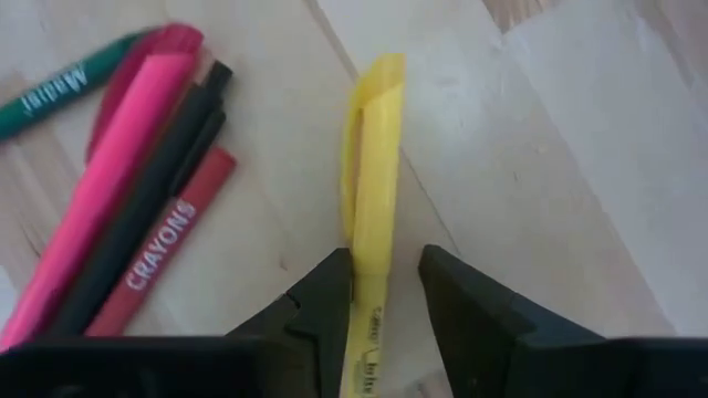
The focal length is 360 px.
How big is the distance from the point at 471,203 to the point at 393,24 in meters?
0.060

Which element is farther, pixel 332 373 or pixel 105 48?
pixel 105 48

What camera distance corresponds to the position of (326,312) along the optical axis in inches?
2.68

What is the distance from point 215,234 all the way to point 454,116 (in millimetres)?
83

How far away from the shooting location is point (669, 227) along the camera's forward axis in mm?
106

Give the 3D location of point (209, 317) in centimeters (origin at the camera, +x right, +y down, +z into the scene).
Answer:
(-4.6, 3.7, 11.5)

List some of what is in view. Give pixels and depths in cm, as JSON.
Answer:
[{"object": "barrel", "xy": [365, 282], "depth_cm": 10.4}, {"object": "yellow highlighter", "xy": [371, 166], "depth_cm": 10.3}, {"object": "green crayon", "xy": [50, 94], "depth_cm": 11.2}, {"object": "red crayon", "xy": [166, 249], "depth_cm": 11.1}, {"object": "black pen", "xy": [166, 188], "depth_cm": 11.0}, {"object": "pink marker", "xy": [105, 194], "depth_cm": 10.9}]

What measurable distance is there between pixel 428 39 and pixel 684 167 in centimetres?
8.5

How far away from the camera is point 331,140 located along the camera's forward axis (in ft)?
0.366

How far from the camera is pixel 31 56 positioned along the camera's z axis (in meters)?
0.117

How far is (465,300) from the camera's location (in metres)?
0.076

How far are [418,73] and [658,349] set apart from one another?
9.2cm

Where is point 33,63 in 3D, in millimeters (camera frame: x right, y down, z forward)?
(-105, -45, 117)

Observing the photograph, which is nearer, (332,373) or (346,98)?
(332,373)

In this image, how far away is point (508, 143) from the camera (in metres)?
0.109

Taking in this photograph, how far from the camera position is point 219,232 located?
0.375ft

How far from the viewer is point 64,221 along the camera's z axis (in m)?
0.110
